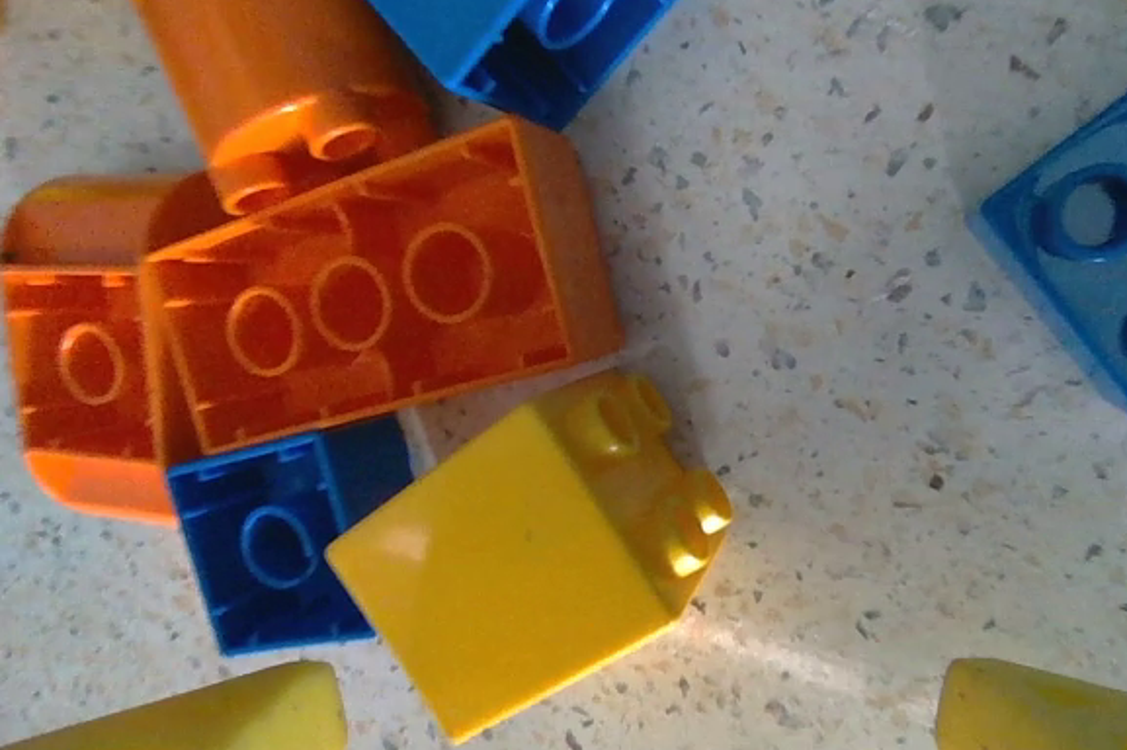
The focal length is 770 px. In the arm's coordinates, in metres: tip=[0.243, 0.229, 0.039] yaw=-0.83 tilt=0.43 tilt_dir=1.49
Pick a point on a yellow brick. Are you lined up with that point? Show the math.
Yellow brick: pixel (528, 565)
Spot straight below the gripper: (695, 606)
Error right in the image ≈ -0.013 m
Error up in the image ≈ 0.016 m
Image right, in the arm's axes = (cos(yaw), sin(yaw)) = (cos(-0.83), sin(-0.83)) = (0.675, -0.738)
Image up, in the arm's axes = (-sin(yaw), cos(yaw)) = (0.738, 0.675)
Move = error right · image right + error up · image up = -0.013 · (0.675, -0.738) + 0.016 · (0.738, 0.675) = (0.003, 0.020) m
Goal = tip + move = (0.243, 0.229) + (0.003, 0.020) = (0.246, 0.249) m
Distance to move = √(0.003² + 0.020²) = 0.02022 m
Lined up (within 0.02 m)? 0.02022 ≥ 0.02, so no
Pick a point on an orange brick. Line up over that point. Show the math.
Orange brick: pixel (362, 311)
Spot straight below the gripper: (695, 606)
Error right in the image ≈ -0.044 m
Error up in the image ≈ 0.047 m
Image right, in the arm's axes = (cos(yaw), sin(yaw)) = (cos(-0.83), sin(-0.83)) = (0.675, -0.738)
Image up, in the arm's axes = (-sin(yaw), cos(yaw)) = (0.738, 0.675)
Move = error right · image right + error up · image up = -0.044 · (0.675, -0.738) + 0.047 · (0.738, 0.675) = (0.005, 0.064) m
Goal = tip + move = (0.243, 0.229) + (0.005, 0.064) = (0.248, 0.293) m
Distance to move = √(0.005² + 0.064²) = 0.064 m
Lined up already (within 0.02 m)? 0.064 ≥ 0.02, so no
